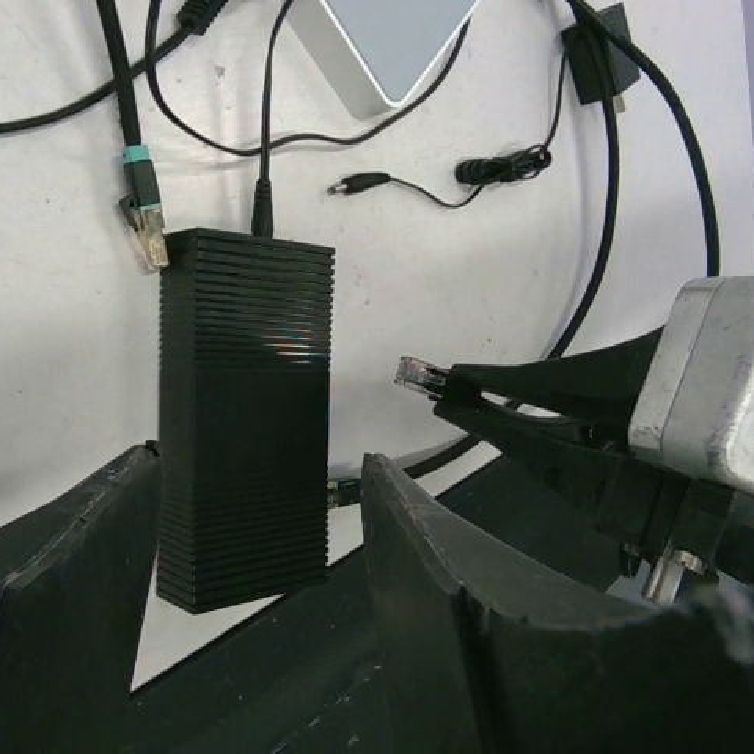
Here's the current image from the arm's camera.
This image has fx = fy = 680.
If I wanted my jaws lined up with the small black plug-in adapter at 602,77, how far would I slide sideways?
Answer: right by 7.7 inches
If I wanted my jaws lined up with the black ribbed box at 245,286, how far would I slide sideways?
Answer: left by 0.4 inches
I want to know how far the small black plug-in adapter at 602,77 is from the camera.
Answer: 16.0 inches
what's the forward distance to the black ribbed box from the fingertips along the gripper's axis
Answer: 4.2 inches
